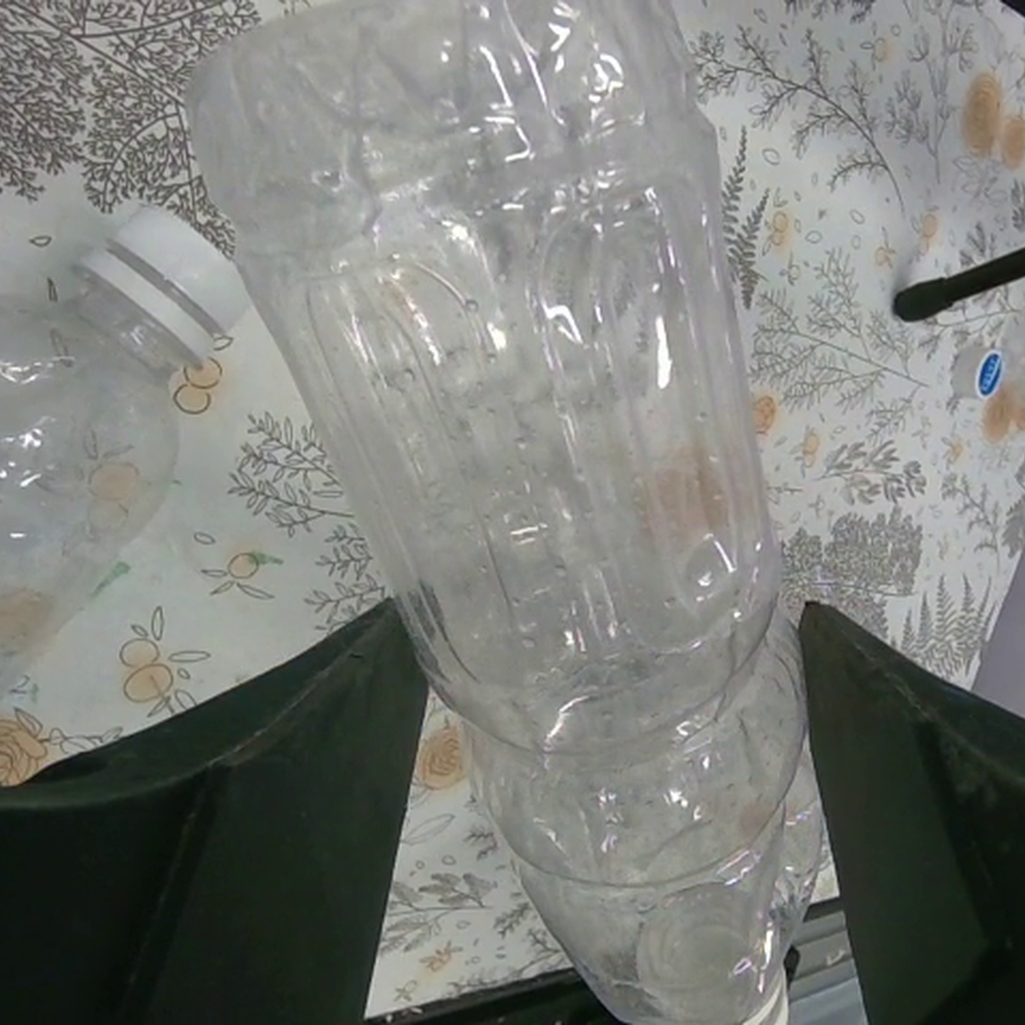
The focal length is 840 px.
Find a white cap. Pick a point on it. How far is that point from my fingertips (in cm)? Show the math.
Where the fingertips would meet: at (616, 621), depth ~ 14.9 cm
White cap: at (159, 261), depth ~ 17.4 cm
Ahead = object depth - fingertip depth = 17.4 - 14.9 = 2.5 cm
Right of the fingertips ~ -9.6 cm
Down from the fingertips ~ -7.2 cm
Straight-line distance = sqrt(ahead**2 + right**2 + down**2) = sqrt(2.5**2 + (-9.6)**2 + (-7.2)**2) = 12.3 cm
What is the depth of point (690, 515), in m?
0.141
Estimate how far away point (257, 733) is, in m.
0.087
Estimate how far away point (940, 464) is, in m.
0.500
